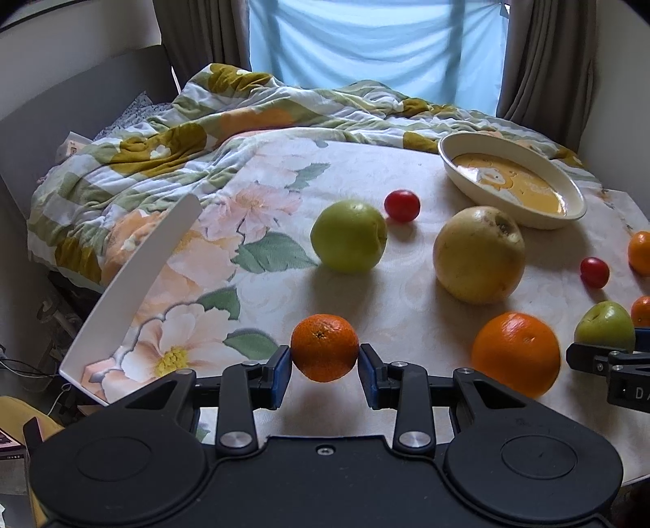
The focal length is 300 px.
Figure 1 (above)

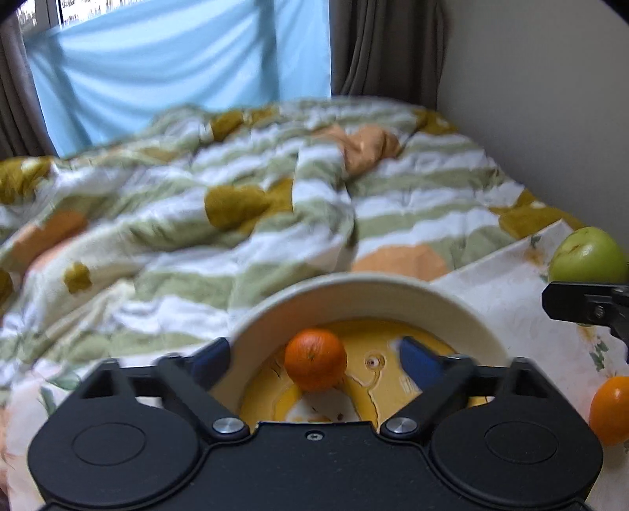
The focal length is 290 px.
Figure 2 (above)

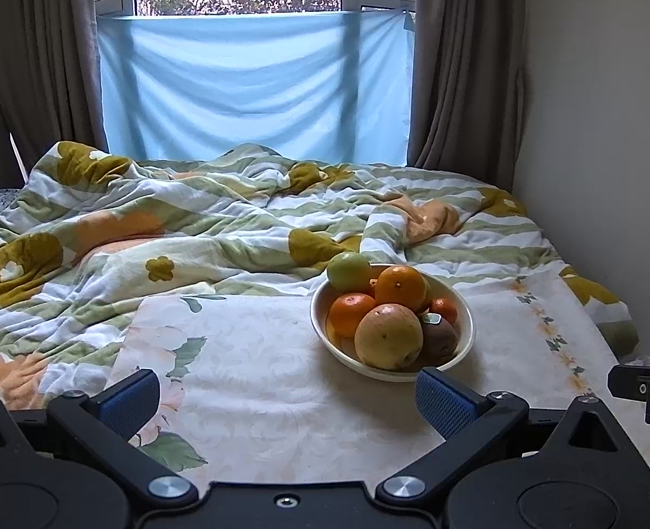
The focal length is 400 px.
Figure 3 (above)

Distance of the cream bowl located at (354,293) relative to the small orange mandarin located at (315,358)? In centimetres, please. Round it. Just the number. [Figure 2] 5
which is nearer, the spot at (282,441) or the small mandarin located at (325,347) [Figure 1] spot at (282,441)
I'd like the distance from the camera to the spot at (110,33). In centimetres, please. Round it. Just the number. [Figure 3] 121
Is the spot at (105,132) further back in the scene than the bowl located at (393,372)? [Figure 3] Yep.
